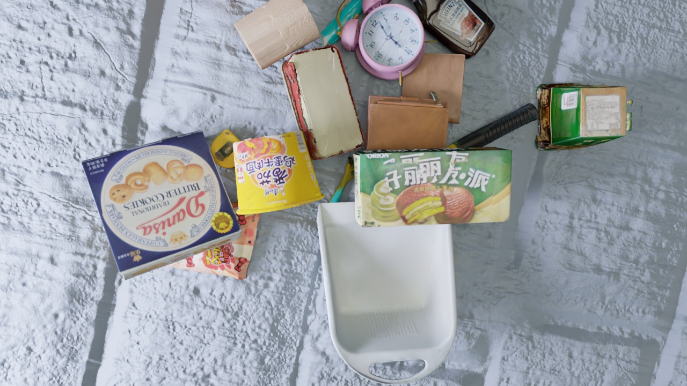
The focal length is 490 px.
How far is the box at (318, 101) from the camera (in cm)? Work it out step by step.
Endpoints: (307, 50), (337, 155)
Physical span ≈ 17.3 cm
Apparent span = √((337 - 307)² + (155 - 50)²) = 109 px
Distance = focal length · physical span / apparent span = 490 · 17.3 / 109 = 77.8 cm
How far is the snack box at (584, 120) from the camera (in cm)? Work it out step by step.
Endpoints: (538, 116), (632, 116)
Physical span ≈ 15.5 cm
Apparent span = 632 - 538 = 94 px
Distance = focal length · physical span / apparent span = 490 · 15.5 / 94 = 80.8 cm
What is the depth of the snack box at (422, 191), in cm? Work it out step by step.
Endpoints: (354, 188), (511, 184)
Physical span ≈ 24.5 cm
Apparent span = √((511 - 354)² + (188 - 184)²) = 157 px
Distance = focal length · physical span / apparent span = 490 · 24.5 / 157 = 76.5 cm
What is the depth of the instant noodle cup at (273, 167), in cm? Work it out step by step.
Endpoints: (237, 210), (324, 196)
Physical span ≈ 13.5 cm
Apparent span = √((324 - 237)² + (210 - 196)²) = 88 px
Distance = focal length · physical span / apparent span = 490 · 13.5 / 88 = 75.2 cm
